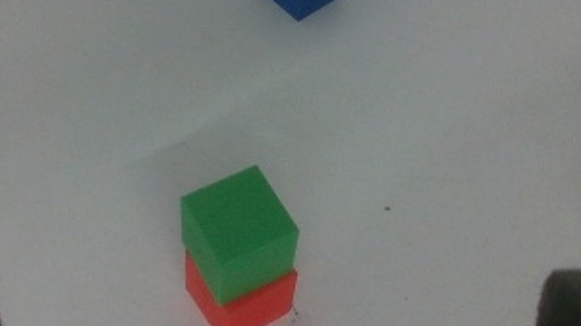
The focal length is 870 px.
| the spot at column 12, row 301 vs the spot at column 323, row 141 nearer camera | the spot at column 12, row 301 |
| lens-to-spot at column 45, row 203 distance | 0.613 m |
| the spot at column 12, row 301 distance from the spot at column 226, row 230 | 0.175 m |
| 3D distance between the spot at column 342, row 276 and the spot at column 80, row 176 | 0.203 m |
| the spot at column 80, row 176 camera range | 0.631 m |
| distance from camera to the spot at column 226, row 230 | 0.484 m |
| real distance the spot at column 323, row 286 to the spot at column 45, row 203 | 0.204 m |
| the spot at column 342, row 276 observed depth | 0.593 m |
